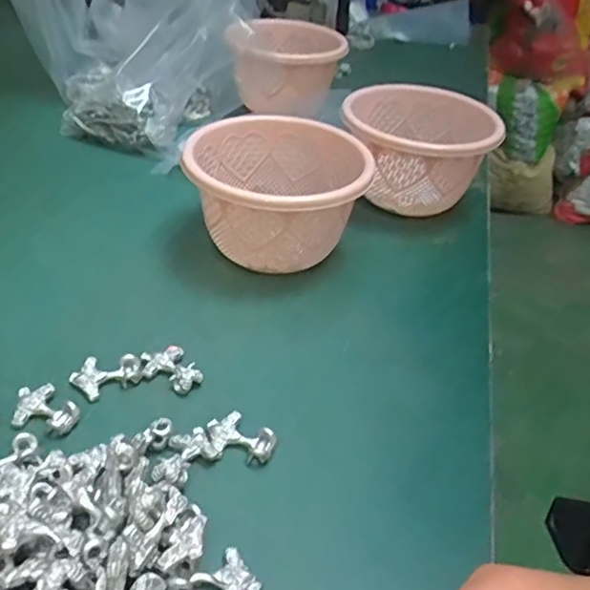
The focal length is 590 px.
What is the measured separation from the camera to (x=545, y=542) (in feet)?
4.814

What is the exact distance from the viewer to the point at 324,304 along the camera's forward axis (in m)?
0.463

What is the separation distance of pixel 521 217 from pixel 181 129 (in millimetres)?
1967

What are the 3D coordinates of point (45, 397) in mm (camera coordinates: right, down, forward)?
(-151, 62, 354)

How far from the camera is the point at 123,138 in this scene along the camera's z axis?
608 millimetres

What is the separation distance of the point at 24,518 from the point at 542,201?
247.2 centimetres

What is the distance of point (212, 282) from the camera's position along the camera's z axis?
455mm

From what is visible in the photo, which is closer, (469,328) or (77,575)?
(77,575)

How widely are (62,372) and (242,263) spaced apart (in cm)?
16.4

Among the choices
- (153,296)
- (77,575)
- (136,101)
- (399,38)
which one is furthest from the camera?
(399,38)

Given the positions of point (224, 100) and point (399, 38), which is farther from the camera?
point (399, 38)

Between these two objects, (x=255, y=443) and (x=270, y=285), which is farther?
(x=270, y=285)

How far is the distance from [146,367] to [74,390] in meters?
0.046

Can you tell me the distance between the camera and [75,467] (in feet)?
1.049

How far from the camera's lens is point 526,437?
1.384 metres

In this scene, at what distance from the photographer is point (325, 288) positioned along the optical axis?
47.5 cm

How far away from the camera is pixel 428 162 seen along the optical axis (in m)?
0.521

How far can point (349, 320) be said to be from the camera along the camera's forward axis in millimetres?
460

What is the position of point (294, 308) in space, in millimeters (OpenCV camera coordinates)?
(0, 11, 448)

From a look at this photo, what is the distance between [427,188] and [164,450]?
1.131 ft

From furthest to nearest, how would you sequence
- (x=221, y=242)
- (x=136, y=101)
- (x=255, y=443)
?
(x=136, y=101) > (x=221, y=242) > (x=255, y=443)

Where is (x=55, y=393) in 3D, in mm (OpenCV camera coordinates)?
(-148, 61, 362)

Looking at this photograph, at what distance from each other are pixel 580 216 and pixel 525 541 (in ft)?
5.099
